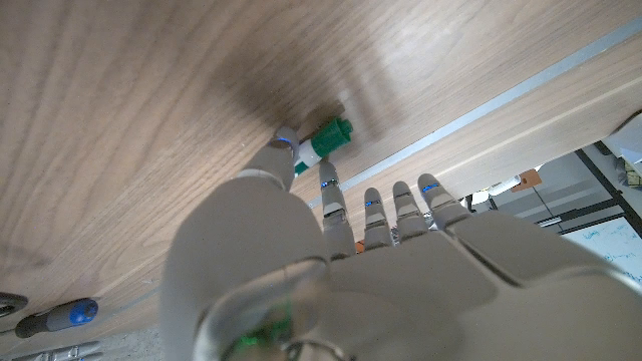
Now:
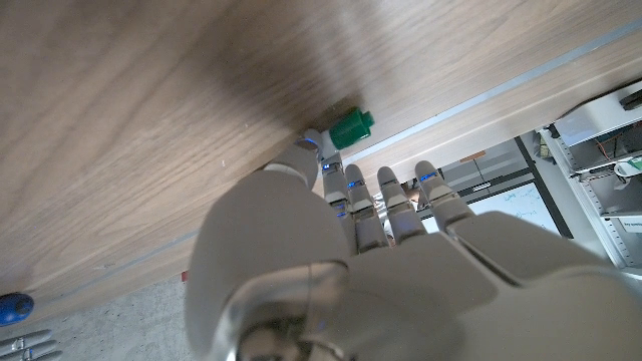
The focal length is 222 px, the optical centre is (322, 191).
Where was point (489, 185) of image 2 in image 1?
[559, 220]
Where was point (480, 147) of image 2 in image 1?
[516, 169]
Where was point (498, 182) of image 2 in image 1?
[572, 216]
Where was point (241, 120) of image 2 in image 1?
[237, 140]
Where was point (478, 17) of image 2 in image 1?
[429, 35]
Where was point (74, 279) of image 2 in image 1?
[129, 291]
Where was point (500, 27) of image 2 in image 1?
[459, 41]
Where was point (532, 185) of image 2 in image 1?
[622, 220]
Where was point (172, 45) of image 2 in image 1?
[174, 83]
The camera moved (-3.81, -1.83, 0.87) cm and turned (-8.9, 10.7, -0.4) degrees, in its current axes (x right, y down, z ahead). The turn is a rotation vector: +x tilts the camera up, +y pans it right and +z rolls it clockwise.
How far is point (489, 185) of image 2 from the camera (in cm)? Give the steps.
In image 1: (559, 220)
Lens distortion: small
With the camera's turn undone = (559, 220) rotated by (8.9, -10.7, 0.4) degrees = (483, 185)
Shift in x = 483 − 489 = -6 px, too small to triangulate
Depth ≈ 173.4 cm
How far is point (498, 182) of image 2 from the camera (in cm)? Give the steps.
In image 1: (572, 216)
Lens distortion: small
With the camera's turn undone = (572, 216) rotated by (8.9, -10.7, 0.4) degrees = (493, 181)
Shift in x = 493 − 498 = -5 px, too small to triangulate
Depth ≈ 171.6 cm
